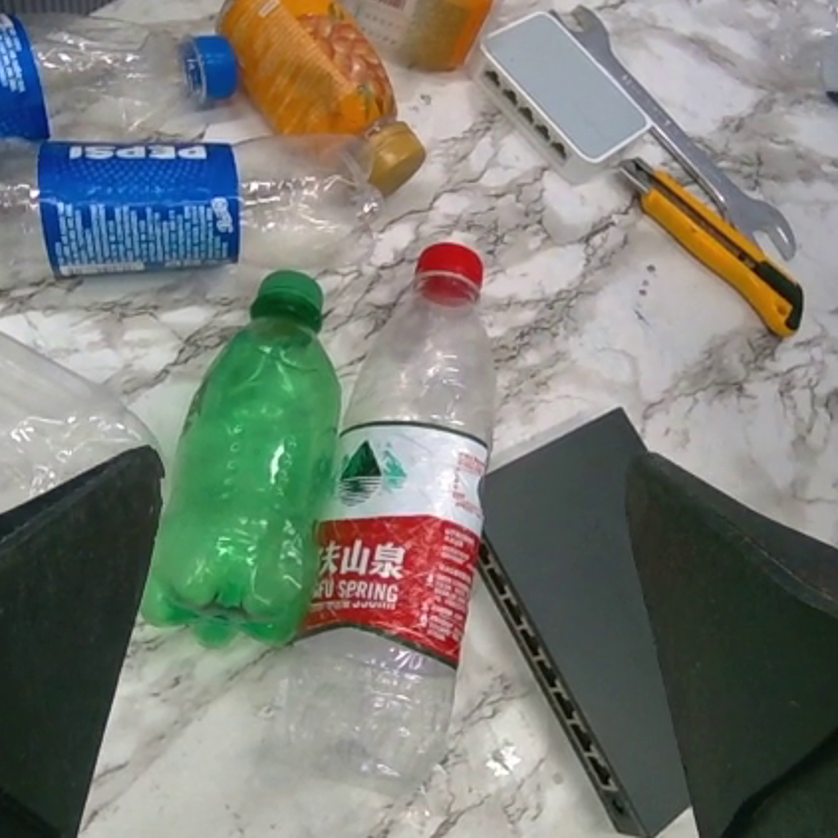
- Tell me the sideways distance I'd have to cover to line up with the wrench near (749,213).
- 0.215 metres to the right
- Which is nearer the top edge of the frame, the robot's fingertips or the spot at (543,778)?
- the robot's fingertips
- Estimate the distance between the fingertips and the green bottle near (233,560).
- 0.129 metres
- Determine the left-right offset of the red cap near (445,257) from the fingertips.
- 0.015 metres to the right
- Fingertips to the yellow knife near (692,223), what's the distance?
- 0.373 metres
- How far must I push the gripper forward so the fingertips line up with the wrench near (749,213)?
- 0.318 metres
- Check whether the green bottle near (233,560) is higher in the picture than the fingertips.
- no
